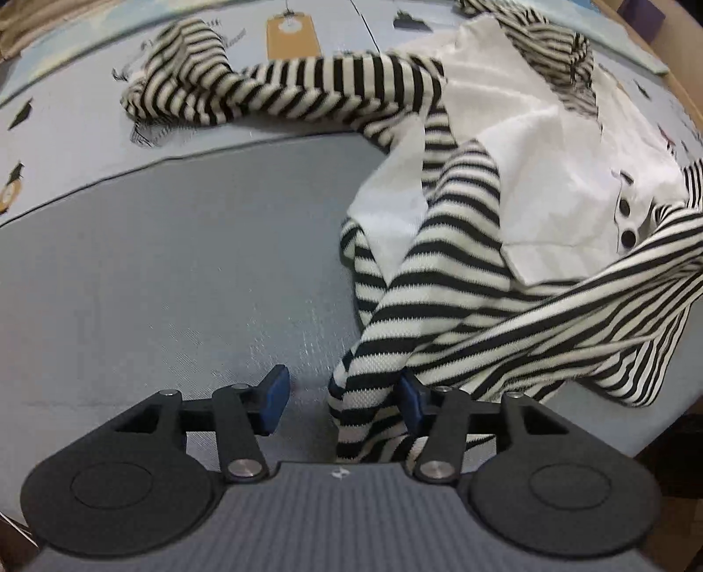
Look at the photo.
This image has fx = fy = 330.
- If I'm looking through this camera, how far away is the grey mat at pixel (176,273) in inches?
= 8.0
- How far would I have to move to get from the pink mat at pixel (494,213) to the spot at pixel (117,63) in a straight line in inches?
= Not visible.
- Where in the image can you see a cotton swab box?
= Not in frame.
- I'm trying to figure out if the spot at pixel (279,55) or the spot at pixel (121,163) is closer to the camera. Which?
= spot at pixel (121,163)
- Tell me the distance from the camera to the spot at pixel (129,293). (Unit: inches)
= 7.8
